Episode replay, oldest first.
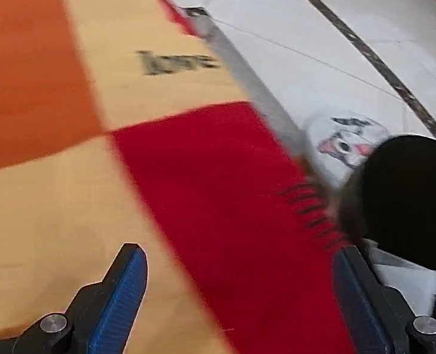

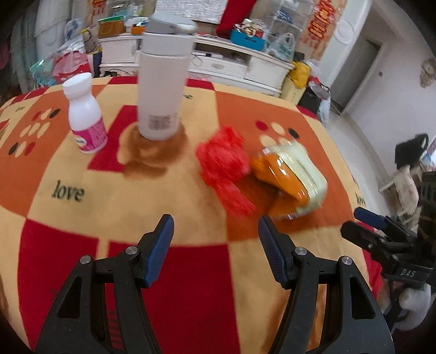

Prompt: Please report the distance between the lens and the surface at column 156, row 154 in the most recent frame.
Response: 213mm

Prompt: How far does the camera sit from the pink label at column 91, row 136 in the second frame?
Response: 171mm

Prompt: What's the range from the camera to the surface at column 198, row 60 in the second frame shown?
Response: 1257mm

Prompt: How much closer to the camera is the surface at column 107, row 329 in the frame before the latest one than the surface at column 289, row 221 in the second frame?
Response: 116mm

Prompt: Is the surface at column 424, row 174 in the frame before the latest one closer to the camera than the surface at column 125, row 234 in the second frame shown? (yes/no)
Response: no

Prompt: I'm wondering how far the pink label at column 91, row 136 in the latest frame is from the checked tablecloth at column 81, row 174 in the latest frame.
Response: 51mm

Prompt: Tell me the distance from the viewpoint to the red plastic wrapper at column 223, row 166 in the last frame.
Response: 180mm

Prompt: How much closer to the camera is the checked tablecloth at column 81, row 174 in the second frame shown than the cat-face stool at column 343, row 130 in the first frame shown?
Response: 598mm

